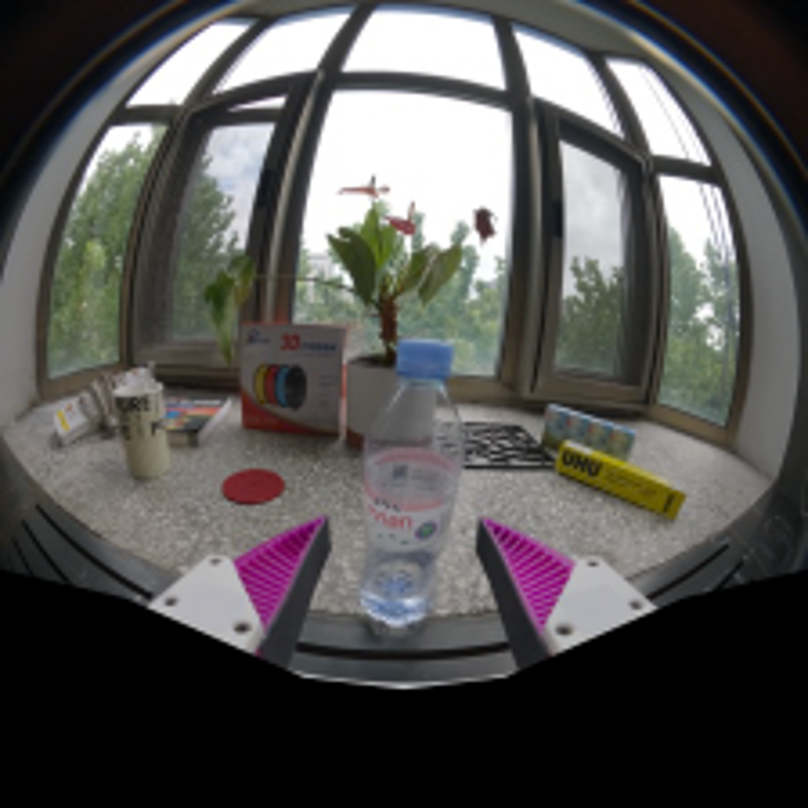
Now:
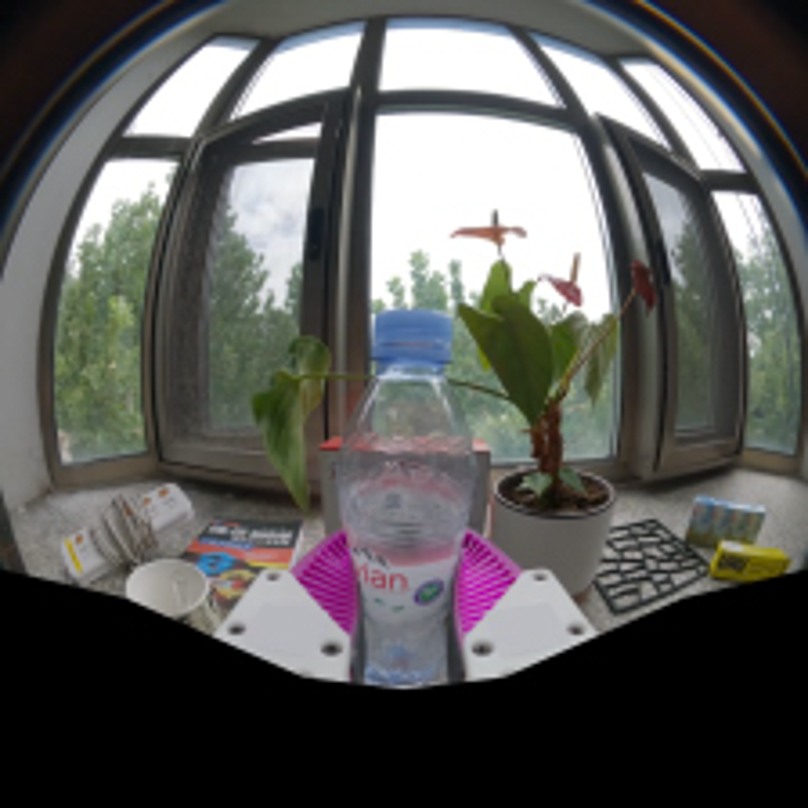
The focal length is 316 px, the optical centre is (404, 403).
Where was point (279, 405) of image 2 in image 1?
[220, 294]
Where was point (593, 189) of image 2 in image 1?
[510, 158]
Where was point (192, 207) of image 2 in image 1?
[176, 162]
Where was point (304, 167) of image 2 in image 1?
[267, 131]
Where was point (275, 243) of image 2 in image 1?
[236, 192]
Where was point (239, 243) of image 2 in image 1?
[209, 192]
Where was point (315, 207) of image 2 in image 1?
[267, 167]
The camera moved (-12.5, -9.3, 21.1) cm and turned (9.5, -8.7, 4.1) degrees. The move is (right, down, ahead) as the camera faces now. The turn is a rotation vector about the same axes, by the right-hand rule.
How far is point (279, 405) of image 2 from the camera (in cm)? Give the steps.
Match in image 1: (220, 294)
Lens distortion: too large to triangulate
Depth by eye ≈ 33.4 cm
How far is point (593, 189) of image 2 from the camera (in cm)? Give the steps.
Match in image 1: (510, 158)
Lens distortion: too large to triangulate
Depth by eye ≈ 61.1 cm
